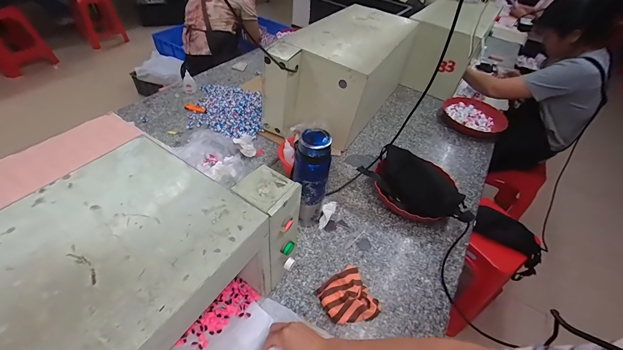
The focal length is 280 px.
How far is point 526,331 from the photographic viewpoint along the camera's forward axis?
143.7cm

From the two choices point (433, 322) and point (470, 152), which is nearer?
point (433, 322)

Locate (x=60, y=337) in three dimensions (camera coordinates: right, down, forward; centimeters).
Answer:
(-25.6, 16.6, 28.7)

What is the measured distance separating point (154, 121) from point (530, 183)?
1782 mm

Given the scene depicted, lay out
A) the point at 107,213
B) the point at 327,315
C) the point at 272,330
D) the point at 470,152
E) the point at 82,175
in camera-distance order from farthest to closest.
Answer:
the point at 470,152 → the point at 327,315 → the point at 272,330 → the point at 82,175 → the point at 107,213

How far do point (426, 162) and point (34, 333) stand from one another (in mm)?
895

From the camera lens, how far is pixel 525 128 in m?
1.20

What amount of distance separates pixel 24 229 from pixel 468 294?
1317 millimetres

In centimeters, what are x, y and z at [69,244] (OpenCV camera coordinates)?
(-30.4, 8.8, 35.3)

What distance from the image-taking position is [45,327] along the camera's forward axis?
11.50 inches

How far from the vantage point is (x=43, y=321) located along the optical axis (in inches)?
11.63

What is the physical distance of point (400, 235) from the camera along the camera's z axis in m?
0.76

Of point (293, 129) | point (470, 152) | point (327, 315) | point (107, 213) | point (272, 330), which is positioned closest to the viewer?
point (107, 213)

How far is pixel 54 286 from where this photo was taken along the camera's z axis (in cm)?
31.9

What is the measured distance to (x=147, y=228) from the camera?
0.38 m

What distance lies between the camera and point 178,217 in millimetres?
397

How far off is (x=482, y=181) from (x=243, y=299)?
827 mm

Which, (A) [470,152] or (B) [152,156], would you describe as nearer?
(B) [152,156]

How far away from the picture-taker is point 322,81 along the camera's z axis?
851mm

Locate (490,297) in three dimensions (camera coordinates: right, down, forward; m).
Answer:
(0.702, 0.480, 1.107)

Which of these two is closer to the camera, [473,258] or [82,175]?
[82,175]

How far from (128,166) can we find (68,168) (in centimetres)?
56.1

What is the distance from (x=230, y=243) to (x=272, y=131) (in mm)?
649
